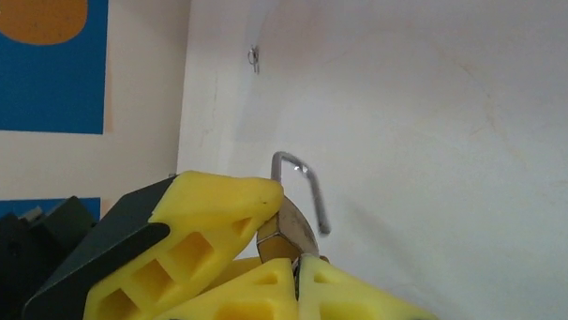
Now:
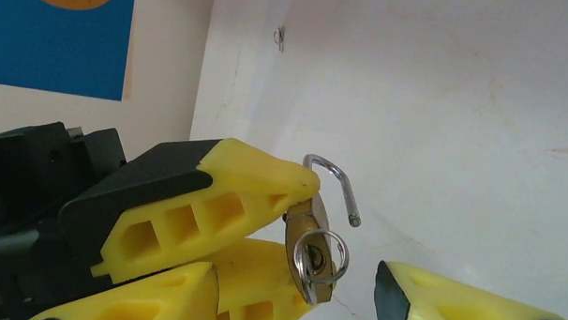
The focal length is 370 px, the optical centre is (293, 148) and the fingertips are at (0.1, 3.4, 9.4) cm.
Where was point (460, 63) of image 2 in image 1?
[449, 78]
